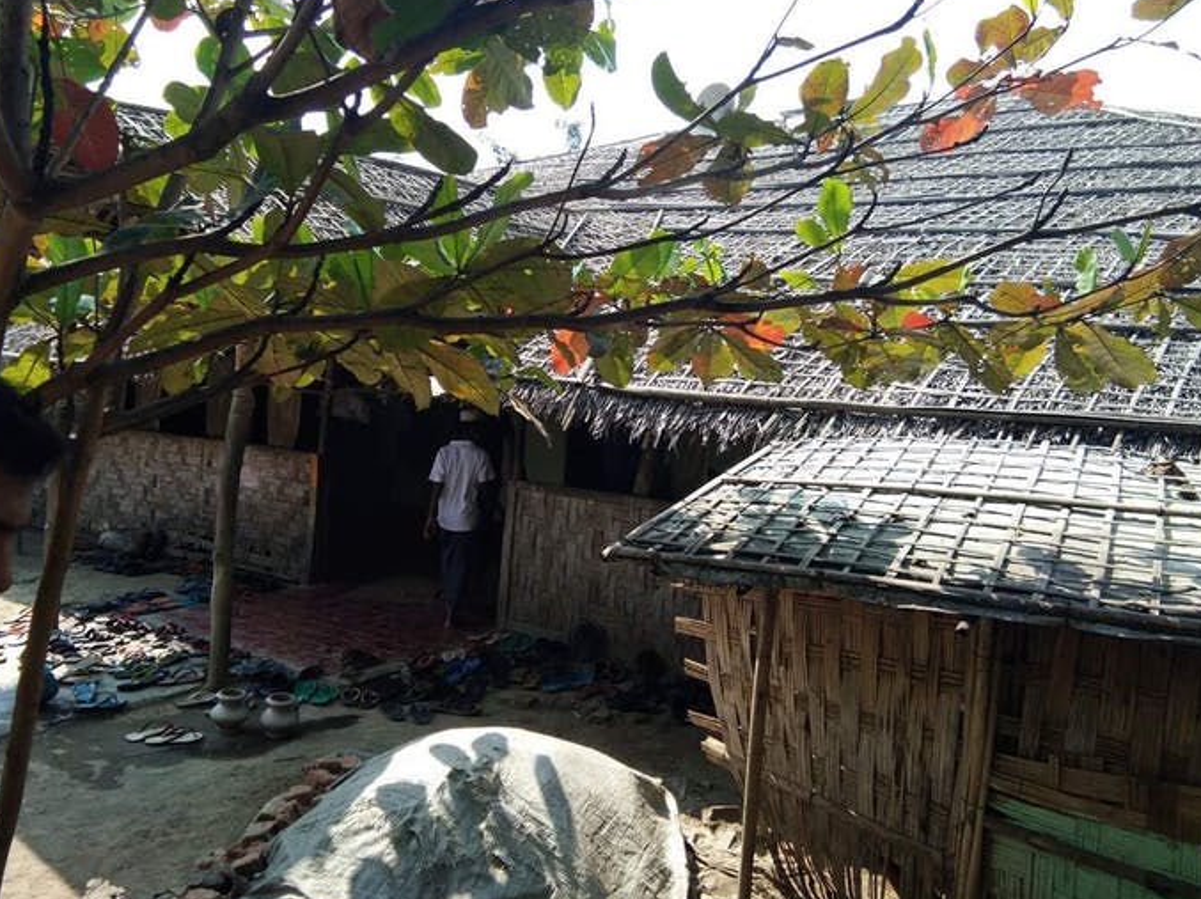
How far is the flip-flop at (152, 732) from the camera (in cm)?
587.9
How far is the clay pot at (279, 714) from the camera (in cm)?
586.7
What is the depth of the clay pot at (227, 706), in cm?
582.8
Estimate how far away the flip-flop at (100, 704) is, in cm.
621.1
